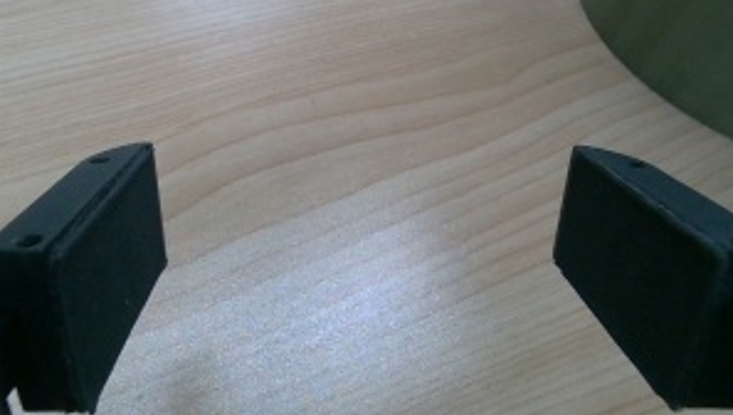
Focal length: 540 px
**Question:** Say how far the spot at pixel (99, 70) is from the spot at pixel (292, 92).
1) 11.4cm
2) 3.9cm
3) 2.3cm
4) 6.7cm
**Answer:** 4

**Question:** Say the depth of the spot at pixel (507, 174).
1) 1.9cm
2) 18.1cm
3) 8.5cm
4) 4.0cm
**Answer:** 2

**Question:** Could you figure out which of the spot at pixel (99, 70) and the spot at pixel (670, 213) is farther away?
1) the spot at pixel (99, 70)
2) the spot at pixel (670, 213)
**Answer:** 1

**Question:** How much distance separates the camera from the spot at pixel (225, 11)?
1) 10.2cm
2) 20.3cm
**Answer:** 2

